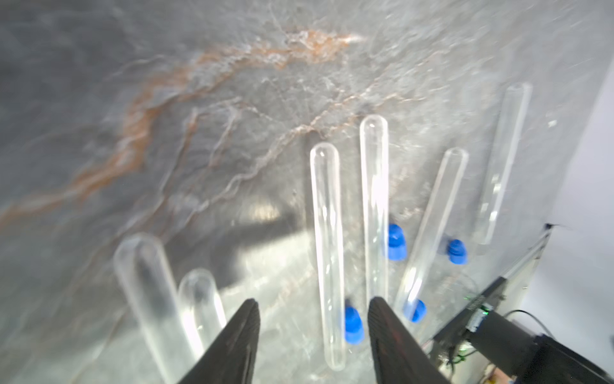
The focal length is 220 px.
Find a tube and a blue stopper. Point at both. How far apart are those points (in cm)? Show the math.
Tube: at (325, 155), depth ~ 10.9 cm
Blue stopper: at (397, 247), depth ~ 14.8 cm
Gap across the image ~ 7.5 cm
Depth gap = 14.8 - 10.9 = 3.9 cm
Total distance = sqrt(gap across the image**2 + depth gap**2) = sqrt(7.5**2 + 3.9**2) = 8.5 cm
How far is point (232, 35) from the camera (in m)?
0.074
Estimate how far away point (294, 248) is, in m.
0.117
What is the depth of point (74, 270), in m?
0.072
